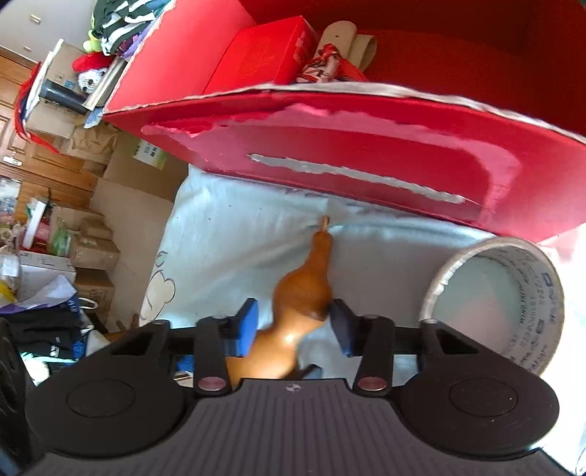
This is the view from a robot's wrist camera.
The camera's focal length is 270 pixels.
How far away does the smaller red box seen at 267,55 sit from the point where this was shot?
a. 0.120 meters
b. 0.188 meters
b. 0.188 meters
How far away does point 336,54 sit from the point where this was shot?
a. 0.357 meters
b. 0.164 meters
b. 0.164 meters
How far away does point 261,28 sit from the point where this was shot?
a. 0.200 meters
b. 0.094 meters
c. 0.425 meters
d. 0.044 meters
a. 0.200 meters
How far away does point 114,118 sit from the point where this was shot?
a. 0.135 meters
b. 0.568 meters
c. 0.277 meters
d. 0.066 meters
a. 0.135 meters
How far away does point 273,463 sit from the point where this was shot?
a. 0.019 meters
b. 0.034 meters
b. 0.034 meters
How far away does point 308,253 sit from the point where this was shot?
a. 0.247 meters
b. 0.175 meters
b. 0.175 meters
